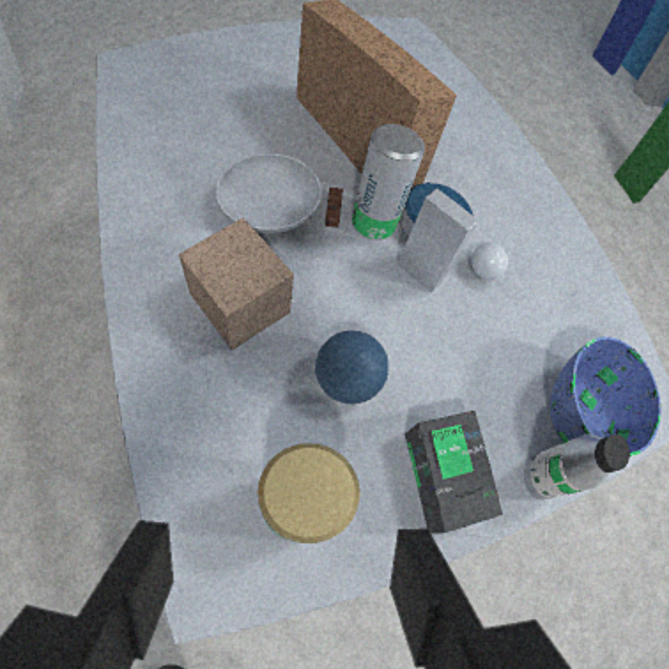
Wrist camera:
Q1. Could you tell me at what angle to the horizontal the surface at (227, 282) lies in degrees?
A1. 0

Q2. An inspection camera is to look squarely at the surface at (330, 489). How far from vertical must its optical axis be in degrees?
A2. 0

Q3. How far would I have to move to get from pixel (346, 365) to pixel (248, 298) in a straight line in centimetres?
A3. 10.0

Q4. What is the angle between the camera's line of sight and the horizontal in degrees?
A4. 64

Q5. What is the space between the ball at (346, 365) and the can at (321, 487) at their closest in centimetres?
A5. 6.2

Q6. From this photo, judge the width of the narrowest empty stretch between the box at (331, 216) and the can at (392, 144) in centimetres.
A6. 1.4

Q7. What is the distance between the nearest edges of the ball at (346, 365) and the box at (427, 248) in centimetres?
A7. 10.9

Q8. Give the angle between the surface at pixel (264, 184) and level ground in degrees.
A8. 2

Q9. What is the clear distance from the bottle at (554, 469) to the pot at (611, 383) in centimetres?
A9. 0.7

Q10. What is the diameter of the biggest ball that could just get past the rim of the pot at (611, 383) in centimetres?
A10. 12.0

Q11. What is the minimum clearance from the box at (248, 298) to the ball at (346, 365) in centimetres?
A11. 5.6

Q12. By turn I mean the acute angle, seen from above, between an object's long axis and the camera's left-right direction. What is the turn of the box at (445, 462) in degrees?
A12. 77

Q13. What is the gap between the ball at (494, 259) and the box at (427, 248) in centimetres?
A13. 4.0

